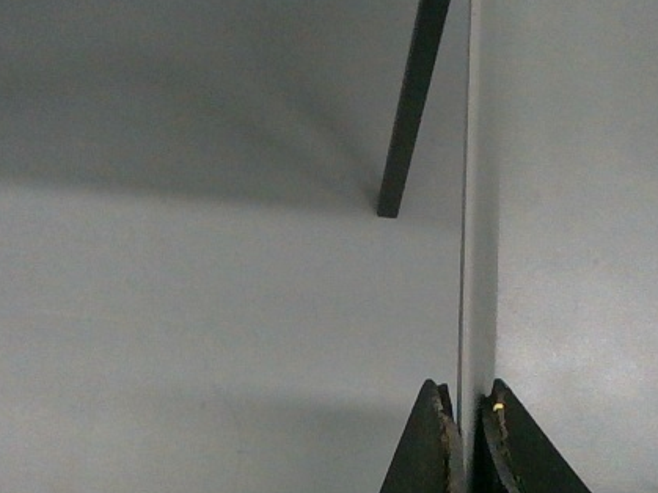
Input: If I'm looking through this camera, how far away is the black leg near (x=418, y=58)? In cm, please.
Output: ~84.4 cm.
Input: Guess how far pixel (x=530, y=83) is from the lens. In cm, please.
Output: ~13.1 cm.
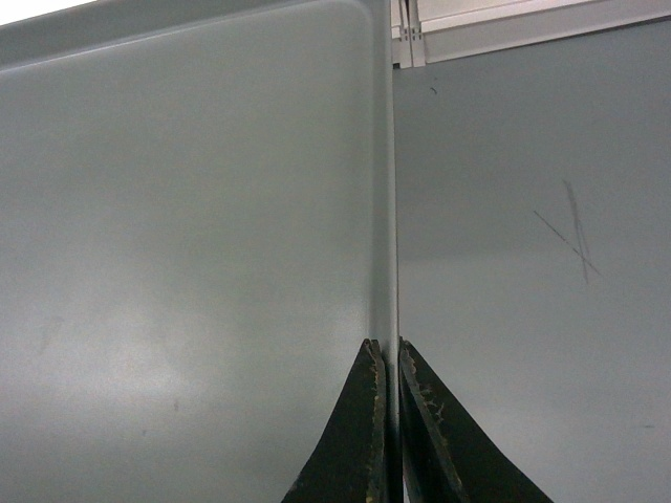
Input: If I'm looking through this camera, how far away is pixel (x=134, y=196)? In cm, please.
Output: ~15.3 cm.
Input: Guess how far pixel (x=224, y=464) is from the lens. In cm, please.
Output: ~10.7 cm.
